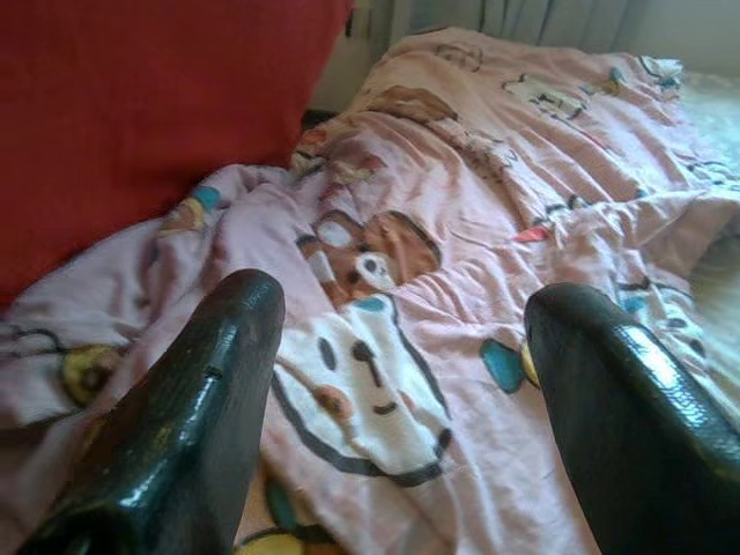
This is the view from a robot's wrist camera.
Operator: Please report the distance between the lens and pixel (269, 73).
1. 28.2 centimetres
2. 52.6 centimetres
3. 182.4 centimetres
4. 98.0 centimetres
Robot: 2.
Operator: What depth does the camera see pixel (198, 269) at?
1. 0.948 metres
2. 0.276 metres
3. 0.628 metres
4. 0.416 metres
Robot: 4.
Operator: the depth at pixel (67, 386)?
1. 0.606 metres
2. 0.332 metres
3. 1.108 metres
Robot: 2.
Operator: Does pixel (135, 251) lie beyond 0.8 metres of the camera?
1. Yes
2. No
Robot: 2.
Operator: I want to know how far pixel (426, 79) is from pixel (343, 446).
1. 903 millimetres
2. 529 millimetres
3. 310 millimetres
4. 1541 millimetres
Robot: 1.
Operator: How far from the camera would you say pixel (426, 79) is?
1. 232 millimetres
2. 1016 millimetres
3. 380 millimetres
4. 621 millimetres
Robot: 2.
